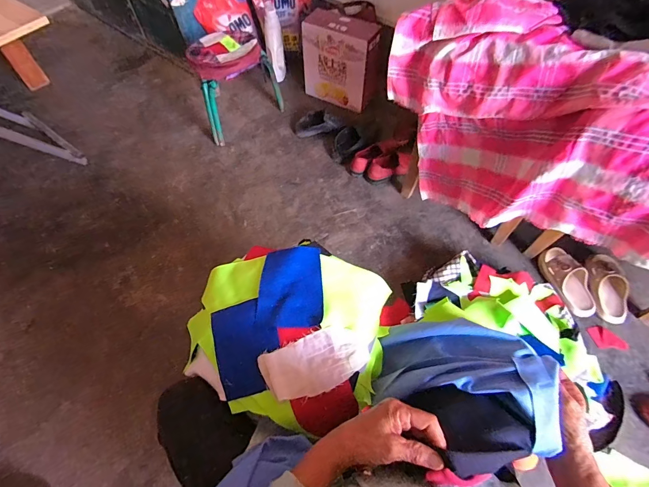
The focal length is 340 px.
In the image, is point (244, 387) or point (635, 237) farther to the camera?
point (635, 237)

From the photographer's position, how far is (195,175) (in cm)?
133.5

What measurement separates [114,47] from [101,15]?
191mm

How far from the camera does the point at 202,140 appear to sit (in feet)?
4.71

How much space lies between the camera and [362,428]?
376mm

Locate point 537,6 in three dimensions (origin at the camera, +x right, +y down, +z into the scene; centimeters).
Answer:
(45.8, -50.9, 76.8)

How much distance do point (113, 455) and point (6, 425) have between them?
32.4 cm

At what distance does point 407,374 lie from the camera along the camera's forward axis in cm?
54.3

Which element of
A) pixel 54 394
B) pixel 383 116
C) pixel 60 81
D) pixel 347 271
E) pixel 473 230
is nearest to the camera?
pixel 347 271

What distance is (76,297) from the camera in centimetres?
105.2

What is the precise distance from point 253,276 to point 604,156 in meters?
0.72

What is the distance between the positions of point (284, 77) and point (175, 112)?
0.52 metres

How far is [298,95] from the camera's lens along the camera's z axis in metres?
1.56

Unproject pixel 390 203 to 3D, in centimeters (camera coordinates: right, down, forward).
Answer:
(23.6, -14.4, 125.7)

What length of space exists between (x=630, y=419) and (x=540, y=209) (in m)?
0.58

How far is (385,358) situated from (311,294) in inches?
6.47

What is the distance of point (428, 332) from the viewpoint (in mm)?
563

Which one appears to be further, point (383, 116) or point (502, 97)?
point (383, 116)

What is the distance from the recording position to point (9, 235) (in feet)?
3.81

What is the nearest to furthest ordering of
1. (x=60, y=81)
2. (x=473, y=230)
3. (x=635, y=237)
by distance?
(x=635, y=237) → (x=473, y=230) → (x=60, y=81)

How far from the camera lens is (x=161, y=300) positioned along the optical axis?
1053 mm

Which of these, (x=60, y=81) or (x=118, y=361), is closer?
(x=118, y=361)

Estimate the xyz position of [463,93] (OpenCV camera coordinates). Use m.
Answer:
(0.342, -0.372, 0.872)
